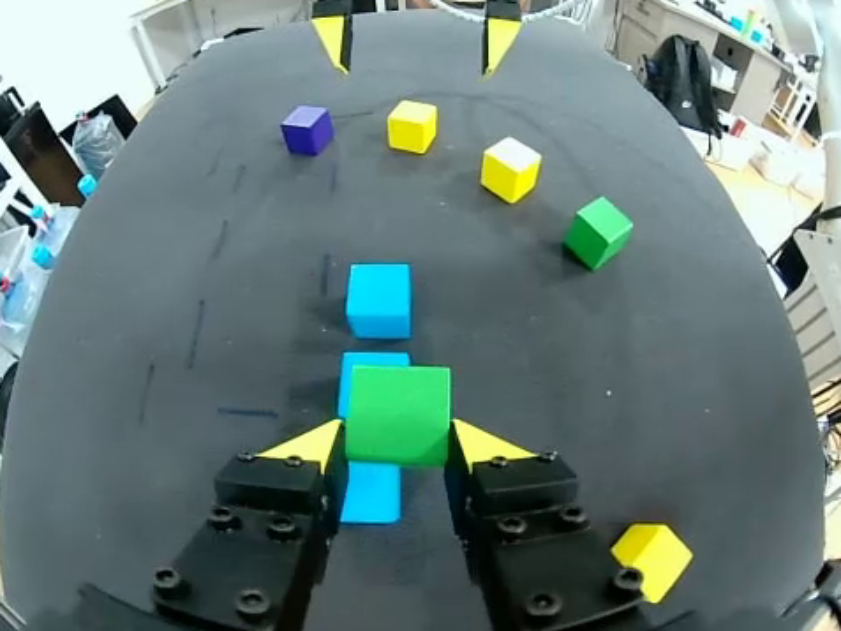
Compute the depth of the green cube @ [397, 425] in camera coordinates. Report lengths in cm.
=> About 10.2 cm
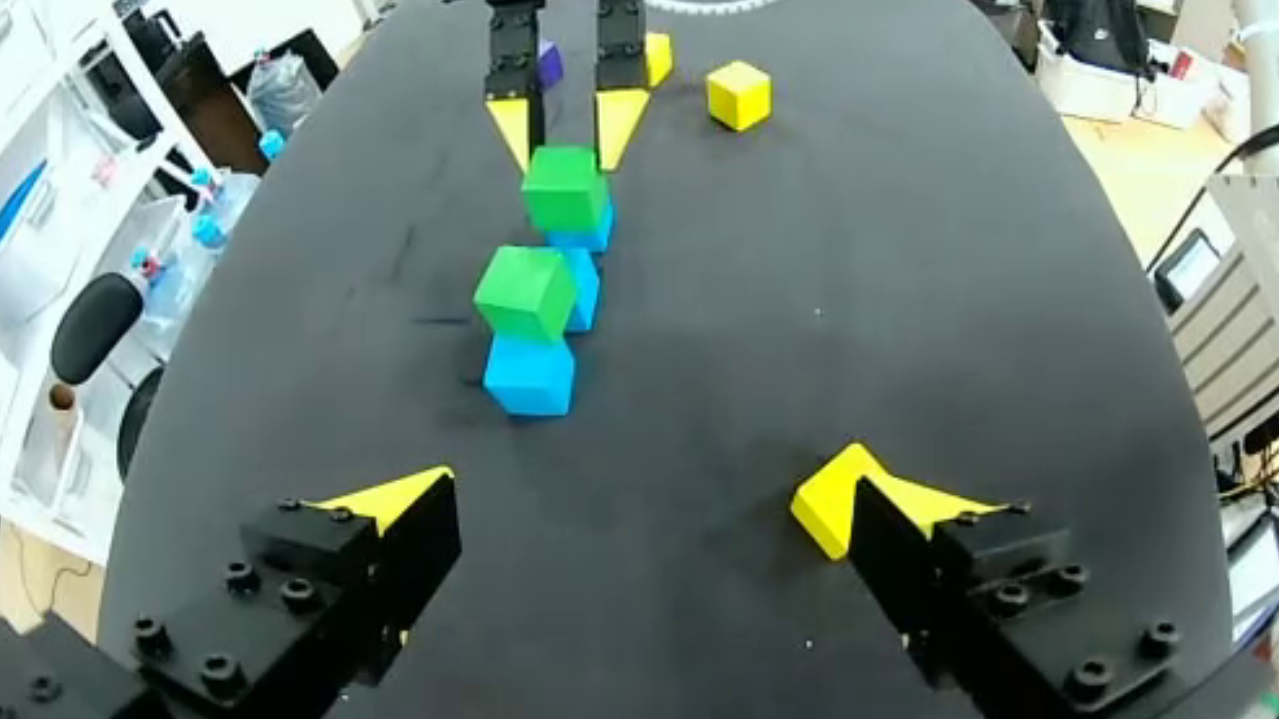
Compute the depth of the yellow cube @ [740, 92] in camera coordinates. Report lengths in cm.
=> About 32.1 cm
